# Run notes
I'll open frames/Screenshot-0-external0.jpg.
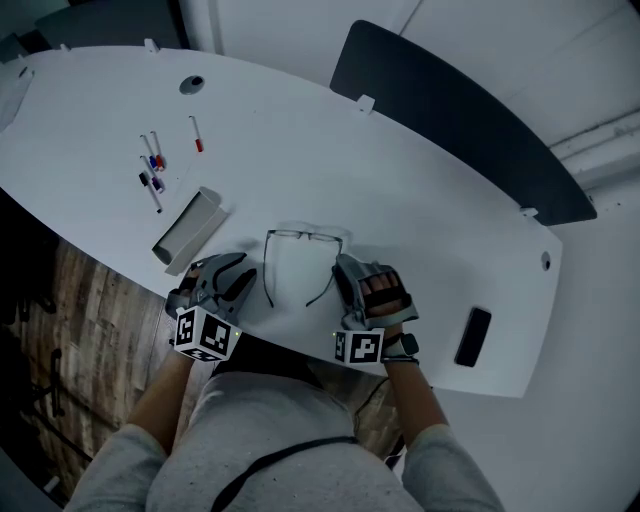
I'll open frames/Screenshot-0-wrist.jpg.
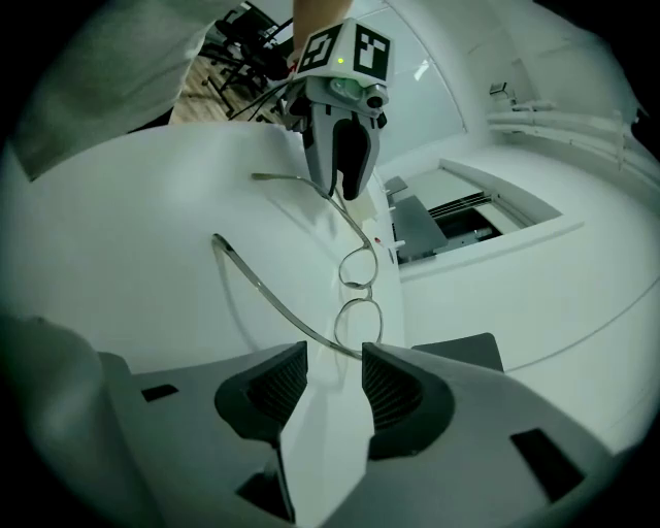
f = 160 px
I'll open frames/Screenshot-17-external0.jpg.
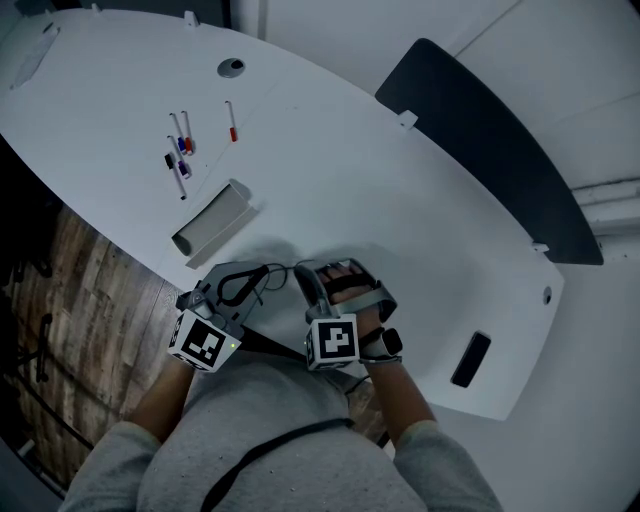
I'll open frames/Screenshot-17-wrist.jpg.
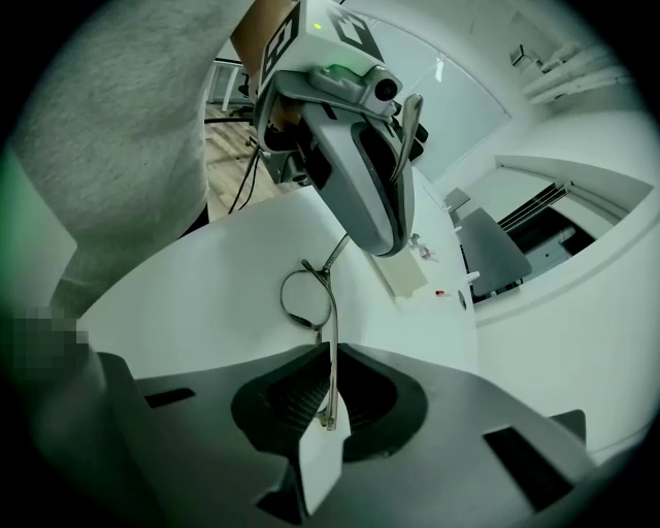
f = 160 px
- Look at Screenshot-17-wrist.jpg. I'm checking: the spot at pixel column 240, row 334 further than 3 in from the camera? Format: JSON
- {"estimate": true}
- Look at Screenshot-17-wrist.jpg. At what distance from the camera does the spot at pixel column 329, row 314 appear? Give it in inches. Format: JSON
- {"estimate_in": 6.1}
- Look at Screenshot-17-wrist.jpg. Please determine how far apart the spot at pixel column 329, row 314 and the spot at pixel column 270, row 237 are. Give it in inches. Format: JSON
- {"estimate_in": 4.0}
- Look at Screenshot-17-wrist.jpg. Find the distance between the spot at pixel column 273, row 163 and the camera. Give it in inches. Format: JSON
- {"estimate_in": 5.4}
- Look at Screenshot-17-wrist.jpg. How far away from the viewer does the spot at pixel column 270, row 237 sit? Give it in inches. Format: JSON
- {"estimate_in": 6.2}
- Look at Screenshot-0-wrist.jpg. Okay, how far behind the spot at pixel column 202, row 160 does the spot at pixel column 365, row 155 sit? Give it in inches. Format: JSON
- {"estimate_in": 3.2}
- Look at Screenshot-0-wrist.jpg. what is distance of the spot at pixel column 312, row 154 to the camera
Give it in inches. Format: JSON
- {"estimate_in": 5.8}
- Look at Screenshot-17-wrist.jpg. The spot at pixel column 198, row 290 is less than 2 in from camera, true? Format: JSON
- {"estimate": false}
